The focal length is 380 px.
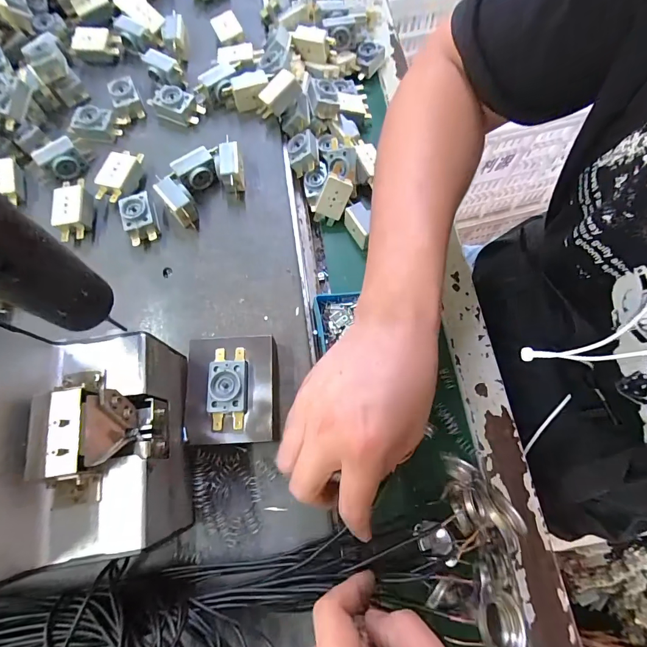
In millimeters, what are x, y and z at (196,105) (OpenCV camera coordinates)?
(-132, -226, 390)

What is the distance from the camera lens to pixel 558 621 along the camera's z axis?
28.0 cm

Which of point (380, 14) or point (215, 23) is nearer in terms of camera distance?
point (215, 23)

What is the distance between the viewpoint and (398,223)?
0.258 m

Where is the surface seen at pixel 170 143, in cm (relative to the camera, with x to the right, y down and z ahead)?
(-15.8, -18.6, 39.0)

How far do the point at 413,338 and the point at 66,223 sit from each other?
32.2 centimetres

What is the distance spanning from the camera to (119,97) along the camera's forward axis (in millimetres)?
384

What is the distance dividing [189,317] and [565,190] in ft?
1.056

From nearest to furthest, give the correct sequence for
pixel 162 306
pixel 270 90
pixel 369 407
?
pixel 369 407, pixel 162 306, pixel 270 90

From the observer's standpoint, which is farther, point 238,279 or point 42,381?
point 238,279

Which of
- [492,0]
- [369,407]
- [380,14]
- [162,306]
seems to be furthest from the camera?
[380,14]

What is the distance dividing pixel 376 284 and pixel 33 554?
0.243m

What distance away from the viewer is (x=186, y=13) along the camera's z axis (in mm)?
442

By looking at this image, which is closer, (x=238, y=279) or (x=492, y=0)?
(x=492, y=0)

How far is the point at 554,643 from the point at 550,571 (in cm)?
4.6

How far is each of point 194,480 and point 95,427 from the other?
0.096 m

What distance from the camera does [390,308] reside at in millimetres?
232

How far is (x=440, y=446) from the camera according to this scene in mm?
318

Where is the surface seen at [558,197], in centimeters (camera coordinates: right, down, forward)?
(18.8, -10.1, 30.2)

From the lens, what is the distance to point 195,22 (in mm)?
428

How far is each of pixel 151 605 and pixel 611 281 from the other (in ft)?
1.223

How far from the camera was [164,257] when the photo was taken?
34.8cm

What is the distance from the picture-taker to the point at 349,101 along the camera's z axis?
16.68 inches
